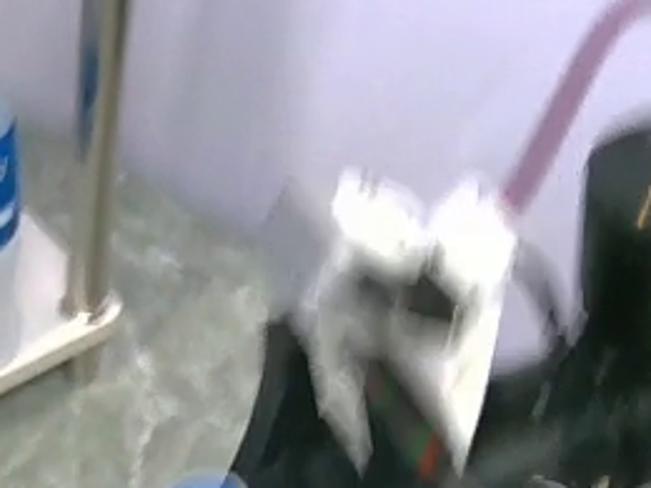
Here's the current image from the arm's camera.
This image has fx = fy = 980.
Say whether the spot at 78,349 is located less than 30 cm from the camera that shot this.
no
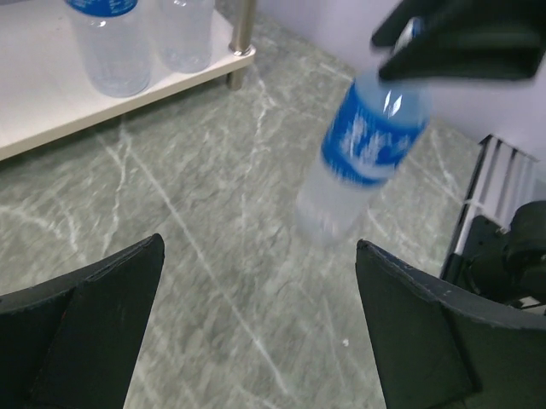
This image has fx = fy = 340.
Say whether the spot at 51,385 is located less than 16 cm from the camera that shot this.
yes
